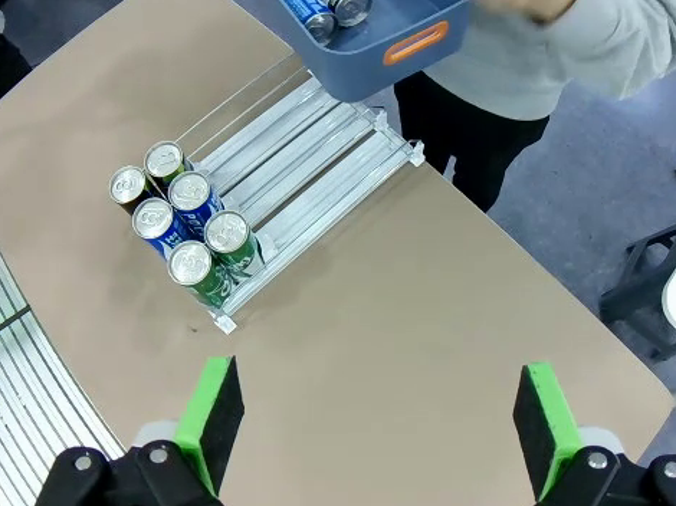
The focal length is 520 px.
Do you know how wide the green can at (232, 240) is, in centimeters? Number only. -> 5
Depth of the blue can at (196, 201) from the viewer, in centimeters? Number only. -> 58
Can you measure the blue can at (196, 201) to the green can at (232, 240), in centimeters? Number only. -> 7
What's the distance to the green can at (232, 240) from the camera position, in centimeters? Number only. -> 57
